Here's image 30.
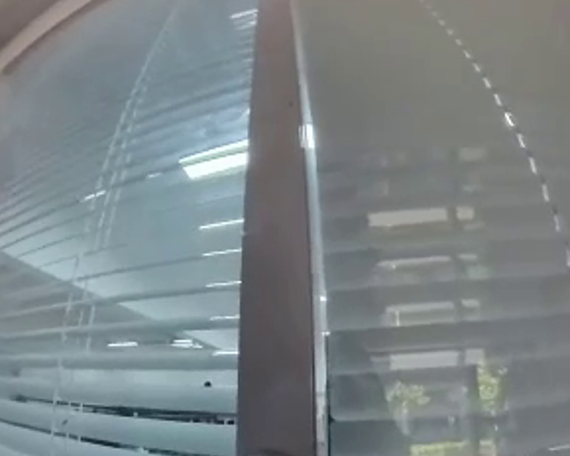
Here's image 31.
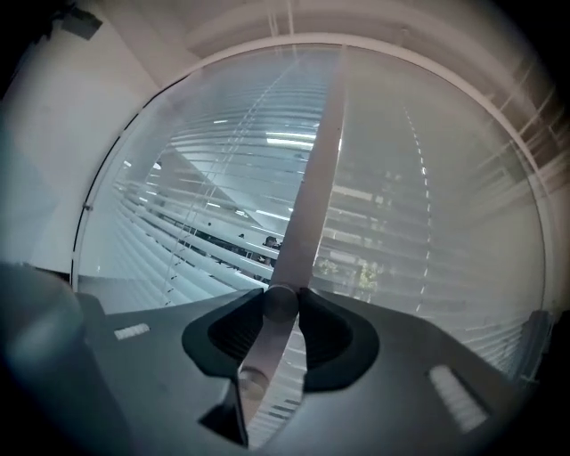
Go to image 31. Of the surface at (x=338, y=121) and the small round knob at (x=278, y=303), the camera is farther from the surface at (x=338, y=121).
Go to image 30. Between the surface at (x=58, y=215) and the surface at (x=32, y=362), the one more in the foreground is the surface at (x=32, y=362).
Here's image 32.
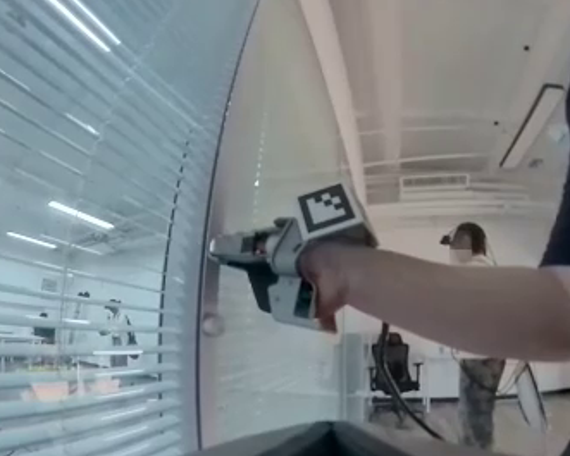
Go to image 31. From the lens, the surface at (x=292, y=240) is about 105 mm away.
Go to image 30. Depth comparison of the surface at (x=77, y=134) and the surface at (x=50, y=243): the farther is the surface at (x=77, y=134).
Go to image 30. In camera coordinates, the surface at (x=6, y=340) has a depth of 206 mm.
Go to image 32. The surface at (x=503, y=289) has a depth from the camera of 187 mm.
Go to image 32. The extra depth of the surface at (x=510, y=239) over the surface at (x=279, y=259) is 2522 mm.
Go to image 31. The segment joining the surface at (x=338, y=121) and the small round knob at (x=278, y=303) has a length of 202 mm.
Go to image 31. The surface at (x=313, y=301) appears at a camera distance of 80 mm.
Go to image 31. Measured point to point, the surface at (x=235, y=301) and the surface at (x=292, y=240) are 59 mm apart.
